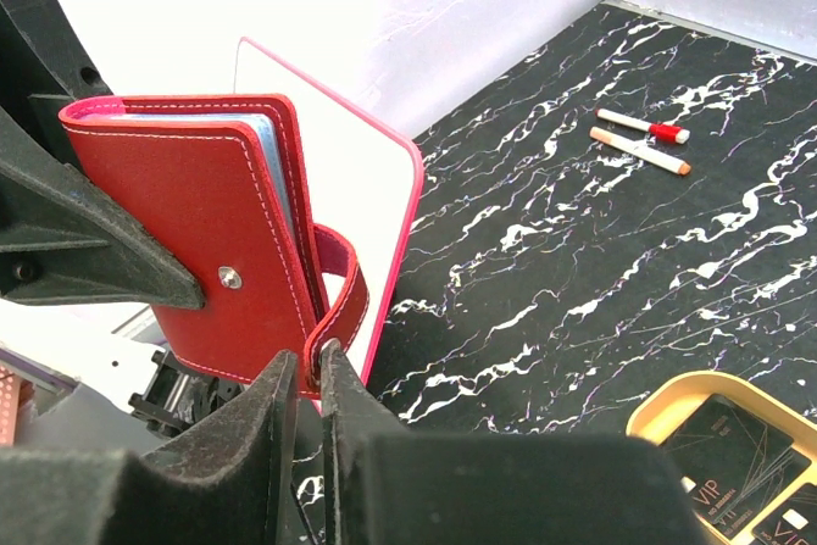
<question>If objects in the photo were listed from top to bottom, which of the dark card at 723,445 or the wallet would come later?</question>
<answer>the dark card</answer>
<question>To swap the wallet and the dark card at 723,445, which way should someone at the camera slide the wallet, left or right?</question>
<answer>right</answer>
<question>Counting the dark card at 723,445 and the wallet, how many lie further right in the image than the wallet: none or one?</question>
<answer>one</answer>
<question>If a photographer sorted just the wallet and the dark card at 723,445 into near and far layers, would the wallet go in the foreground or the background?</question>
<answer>the foreground</answer>
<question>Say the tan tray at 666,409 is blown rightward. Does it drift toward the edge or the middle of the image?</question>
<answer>the edge</answer>
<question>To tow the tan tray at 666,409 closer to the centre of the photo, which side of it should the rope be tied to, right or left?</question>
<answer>left</answer>
